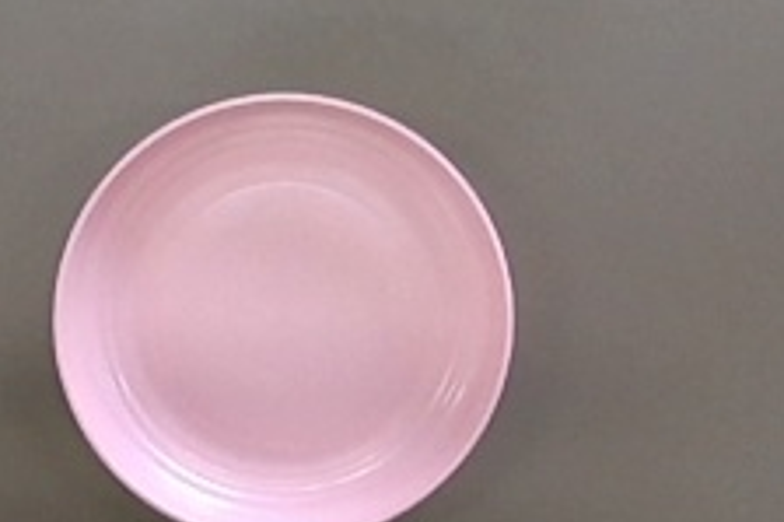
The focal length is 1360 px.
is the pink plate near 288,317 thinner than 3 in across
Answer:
nope
